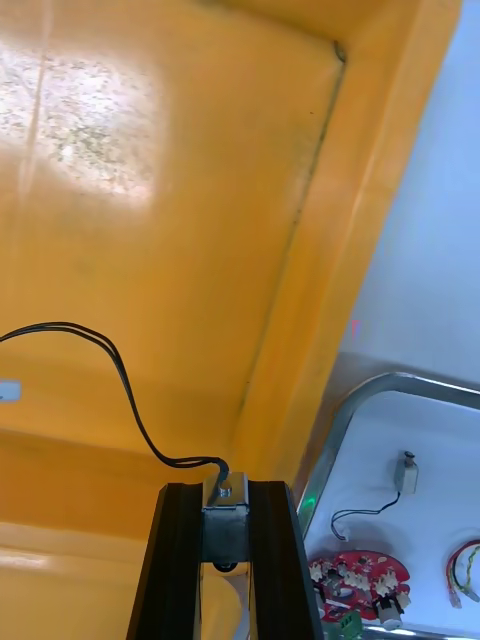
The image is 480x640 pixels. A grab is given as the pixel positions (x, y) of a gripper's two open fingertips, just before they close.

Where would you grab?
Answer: [[382, 469], [425, 469]]

